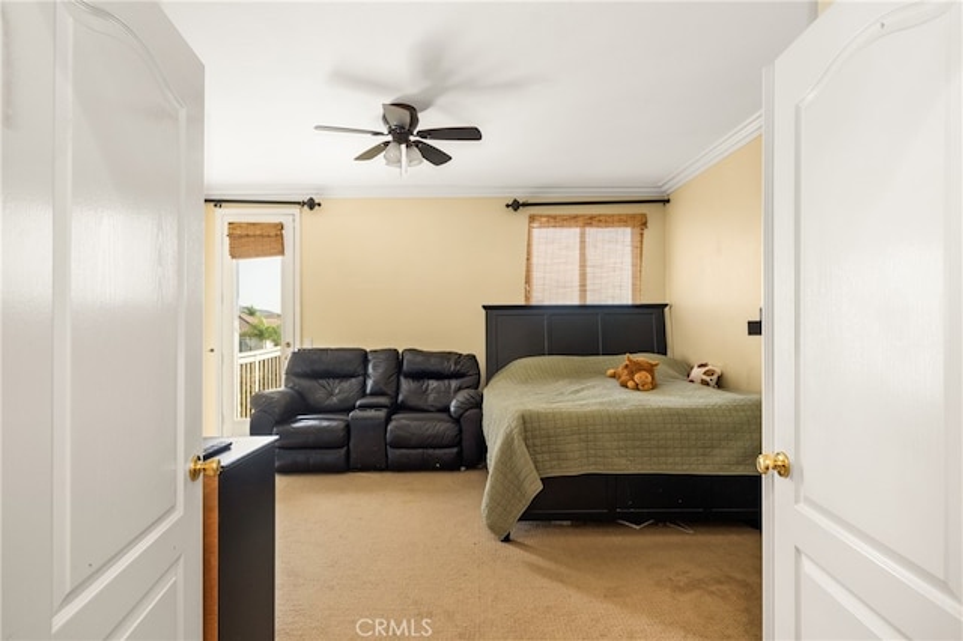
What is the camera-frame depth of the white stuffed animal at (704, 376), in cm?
397.3
